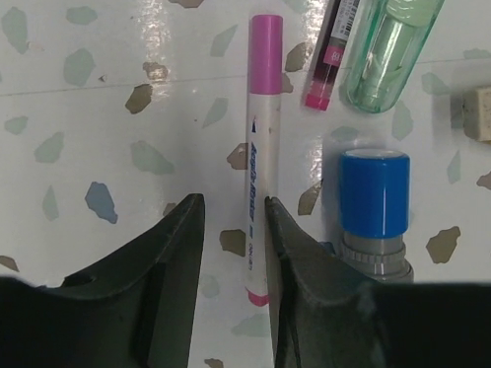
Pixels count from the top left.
In gripper-forward terms, how far away is the pink pen at 266,27 from the tips?
A) 23.4 cm
B) 2.3 cm
C) 4.9 cm
D) 10.8 cm
C) 4.9 cm
does the tool need to go right to center on the pink pen at 266,27
A) No
B) Yes
B) Yes
